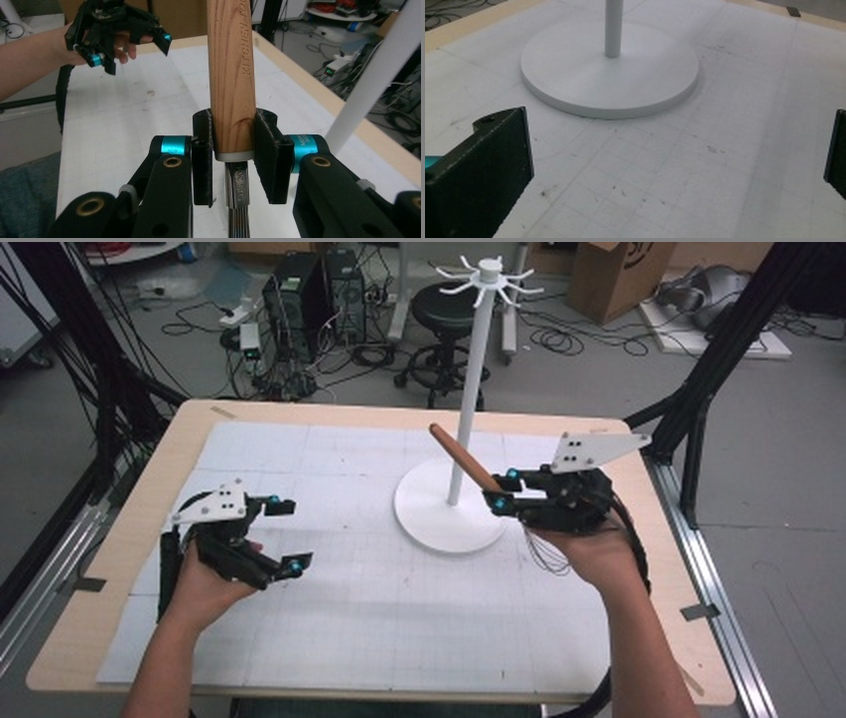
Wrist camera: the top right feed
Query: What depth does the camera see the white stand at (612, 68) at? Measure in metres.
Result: I'd say 0.349 metres.
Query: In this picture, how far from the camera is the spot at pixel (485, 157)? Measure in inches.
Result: 3.0 inches or so.
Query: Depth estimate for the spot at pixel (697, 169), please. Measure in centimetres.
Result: It's 26.1 centimetres away.
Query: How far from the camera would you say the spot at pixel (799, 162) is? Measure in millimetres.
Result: It's roughly 275 millimetres from the lens.
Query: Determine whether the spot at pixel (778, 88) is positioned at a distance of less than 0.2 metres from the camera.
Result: No.
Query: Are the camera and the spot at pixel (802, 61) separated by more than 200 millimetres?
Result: Yes.
